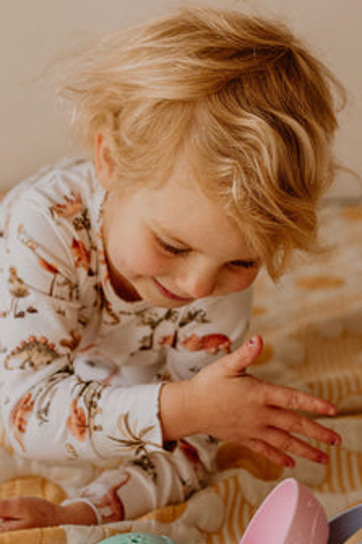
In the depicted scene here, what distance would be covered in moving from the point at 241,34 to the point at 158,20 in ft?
0.32

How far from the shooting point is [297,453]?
931 mm

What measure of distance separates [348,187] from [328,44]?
268 mm

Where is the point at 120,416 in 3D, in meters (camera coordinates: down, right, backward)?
(0.13, -0.06, -0.99)

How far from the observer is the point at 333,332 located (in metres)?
1.41

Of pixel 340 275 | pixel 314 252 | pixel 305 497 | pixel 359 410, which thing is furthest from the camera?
pixel 340 275

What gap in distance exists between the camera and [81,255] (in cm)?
109

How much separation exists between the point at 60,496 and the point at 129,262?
252mm

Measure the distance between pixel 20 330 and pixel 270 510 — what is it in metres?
0.34

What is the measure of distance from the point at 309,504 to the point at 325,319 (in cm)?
60

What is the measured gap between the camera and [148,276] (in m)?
0.97

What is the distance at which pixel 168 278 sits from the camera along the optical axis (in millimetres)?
953

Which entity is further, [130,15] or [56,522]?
[130,15]

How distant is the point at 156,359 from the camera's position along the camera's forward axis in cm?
120

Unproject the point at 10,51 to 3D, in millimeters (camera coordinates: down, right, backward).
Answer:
(-383, -295, -1881)

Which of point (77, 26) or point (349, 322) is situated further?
point (77, 26)

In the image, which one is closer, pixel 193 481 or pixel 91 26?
pixel 193 481

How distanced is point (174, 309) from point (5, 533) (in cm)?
34

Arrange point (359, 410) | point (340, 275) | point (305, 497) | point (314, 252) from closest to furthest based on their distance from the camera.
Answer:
point (305, 497)
point (314, 252)
point (359, 410)
point (340, 275)

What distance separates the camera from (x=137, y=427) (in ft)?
3.23

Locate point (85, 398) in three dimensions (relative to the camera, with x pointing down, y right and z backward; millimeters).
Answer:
(119, -90, -1013)

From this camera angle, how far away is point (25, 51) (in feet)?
6.17

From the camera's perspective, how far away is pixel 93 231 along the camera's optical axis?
1.10 metres
